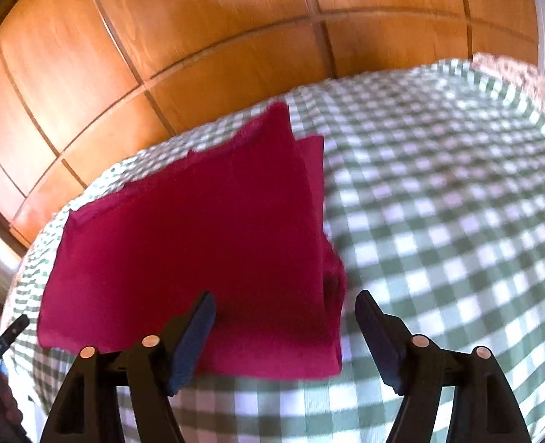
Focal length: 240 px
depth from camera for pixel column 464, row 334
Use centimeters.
9.0 cm

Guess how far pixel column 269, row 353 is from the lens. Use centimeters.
11.4 cm

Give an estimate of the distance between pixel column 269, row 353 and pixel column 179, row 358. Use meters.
0.059 m

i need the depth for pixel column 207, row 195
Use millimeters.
209 mm

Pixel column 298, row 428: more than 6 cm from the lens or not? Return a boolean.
true

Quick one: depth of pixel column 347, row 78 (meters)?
0.377 m

